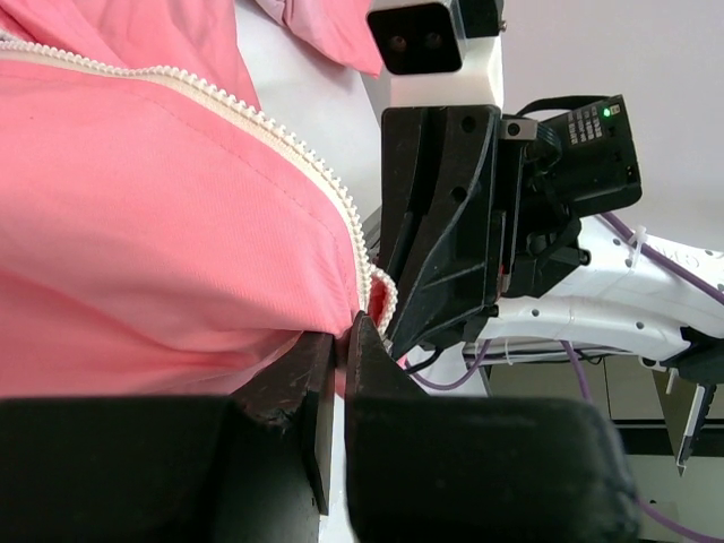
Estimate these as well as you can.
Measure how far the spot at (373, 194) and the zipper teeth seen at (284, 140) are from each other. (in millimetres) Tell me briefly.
Roughly 512 mm in a straight line.
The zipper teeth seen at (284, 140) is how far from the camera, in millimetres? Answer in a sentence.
It's about 123 mm away.
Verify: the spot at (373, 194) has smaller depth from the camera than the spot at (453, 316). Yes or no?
No.
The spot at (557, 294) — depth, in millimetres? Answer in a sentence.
The spot at (557, 294) sits about 386 mm away.
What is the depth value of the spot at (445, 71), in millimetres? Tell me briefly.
Roughly 225 mm from the viewpoint.
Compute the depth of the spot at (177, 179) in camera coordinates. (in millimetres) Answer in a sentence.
It's 117 mm away.
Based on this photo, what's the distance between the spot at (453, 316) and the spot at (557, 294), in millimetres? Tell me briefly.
Somewhere around 206 mm.
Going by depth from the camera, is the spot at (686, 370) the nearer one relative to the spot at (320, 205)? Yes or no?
No.
